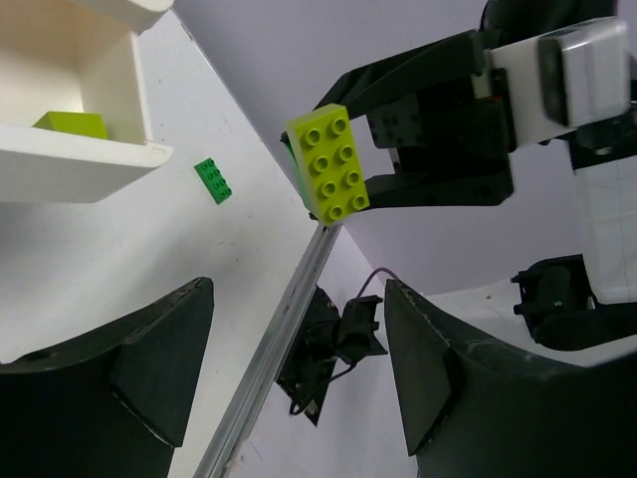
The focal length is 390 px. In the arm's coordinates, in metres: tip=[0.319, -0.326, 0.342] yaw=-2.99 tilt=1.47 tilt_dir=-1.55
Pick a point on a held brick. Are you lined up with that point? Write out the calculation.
Held brick: at (328, 162)
Where the gripper would land if lowered straight down: left of the picture
Gap right in the picture ≈ 0.035 m
Gap up in the picture ≈ 0.091 m
Picture right, in the arm's axes = (cos(yaw), sin(yaw)) = (cos(-2.99), sin(-2.99)) = (-0.989, -0.151)
Picture up, in the arm's axes = (-sin(yaw), cos(yaw)) = (0.151, -0.989)
Move = gap right * picture right + gap up * picture up = 0.035 * (-0.989, -0.151) + 0.091 * (0.151, -0.989) = (-0.021, -0.095) m
New position = tip + move = (0.319, -0.326) + (-0.021, -0.095) = (0.298, -0.421) m
Distance to move = sqrt((-0.021)^2 + (-0.095)^2) = 0.097 m
Lined up (within 0.02 m)? 0.097 >= 0.02, so no
